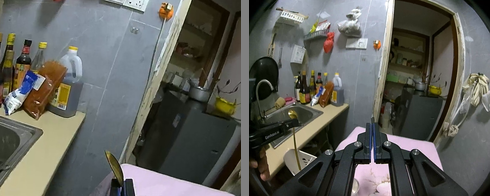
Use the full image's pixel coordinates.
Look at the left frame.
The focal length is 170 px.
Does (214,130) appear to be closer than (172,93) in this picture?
Yes

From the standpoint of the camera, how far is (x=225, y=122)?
43.90 inches

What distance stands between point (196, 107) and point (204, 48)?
109.2 cm

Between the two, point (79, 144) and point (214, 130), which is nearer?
point (79, 144)

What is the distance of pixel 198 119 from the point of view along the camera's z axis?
1.084m

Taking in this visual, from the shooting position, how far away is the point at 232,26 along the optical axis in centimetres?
159.7

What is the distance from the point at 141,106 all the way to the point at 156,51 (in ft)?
0.755

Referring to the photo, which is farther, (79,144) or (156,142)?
(156,142)

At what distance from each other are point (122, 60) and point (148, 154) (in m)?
1.109

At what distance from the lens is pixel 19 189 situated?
9.97 inches

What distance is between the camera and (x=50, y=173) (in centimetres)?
32.8

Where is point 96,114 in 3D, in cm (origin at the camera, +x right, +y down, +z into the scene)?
(-9.7, 6.7, 70.7)

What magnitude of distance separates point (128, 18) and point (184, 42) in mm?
1498

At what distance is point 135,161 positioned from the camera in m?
1.775

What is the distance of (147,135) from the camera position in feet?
5.412

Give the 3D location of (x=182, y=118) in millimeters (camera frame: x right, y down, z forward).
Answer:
(421, 129, 1120)

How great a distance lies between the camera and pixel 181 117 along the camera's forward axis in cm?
114.2
